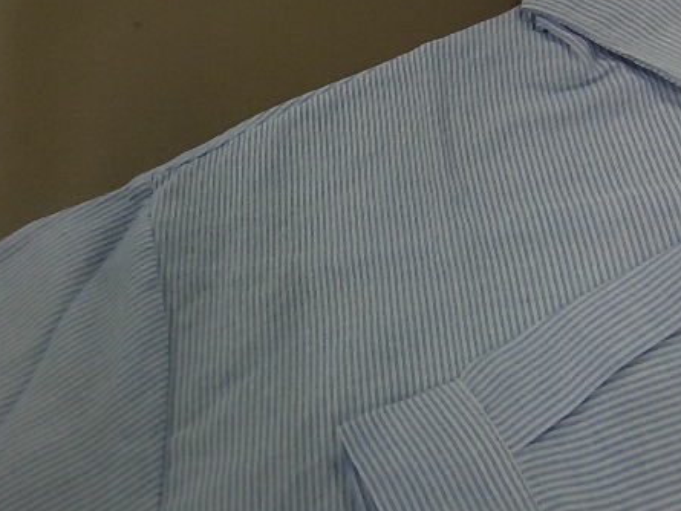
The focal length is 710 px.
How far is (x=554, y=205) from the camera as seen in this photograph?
25.4 cm

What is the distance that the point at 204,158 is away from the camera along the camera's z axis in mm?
303

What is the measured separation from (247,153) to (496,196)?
4.14 inches

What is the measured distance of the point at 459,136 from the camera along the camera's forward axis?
279 millimetres

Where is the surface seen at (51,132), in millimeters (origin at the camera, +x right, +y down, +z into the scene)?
(-135, -58, 336)

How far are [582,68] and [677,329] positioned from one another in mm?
110

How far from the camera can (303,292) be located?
26.5 centimetres

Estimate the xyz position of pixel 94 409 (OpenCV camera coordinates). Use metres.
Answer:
(-0.089, 0.056, 0.264)

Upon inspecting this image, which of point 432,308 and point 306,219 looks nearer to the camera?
point 432,308

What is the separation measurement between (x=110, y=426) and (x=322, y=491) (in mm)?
81

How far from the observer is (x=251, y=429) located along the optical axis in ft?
0.813

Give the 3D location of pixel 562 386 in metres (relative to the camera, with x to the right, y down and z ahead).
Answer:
(0.071, 0.042, 0.226)

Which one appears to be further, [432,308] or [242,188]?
[242,188]

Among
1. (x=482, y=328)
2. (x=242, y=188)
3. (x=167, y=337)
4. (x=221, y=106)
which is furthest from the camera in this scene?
(x=221, y=106)

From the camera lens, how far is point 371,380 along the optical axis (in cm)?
24.4

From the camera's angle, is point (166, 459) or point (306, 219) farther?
point (306, 219)

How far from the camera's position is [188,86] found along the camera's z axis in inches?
12.93

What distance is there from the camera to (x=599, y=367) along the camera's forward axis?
224 mm

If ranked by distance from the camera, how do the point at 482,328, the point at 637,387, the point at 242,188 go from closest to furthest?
the point at 637,387, the point at 482,328, the point at 242,188

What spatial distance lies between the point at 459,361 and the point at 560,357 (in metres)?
0.033

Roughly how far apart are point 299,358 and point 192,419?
4.3cm

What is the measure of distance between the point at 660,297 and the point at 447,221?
0.078 meters

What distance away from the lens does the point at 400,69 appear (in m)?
0.299
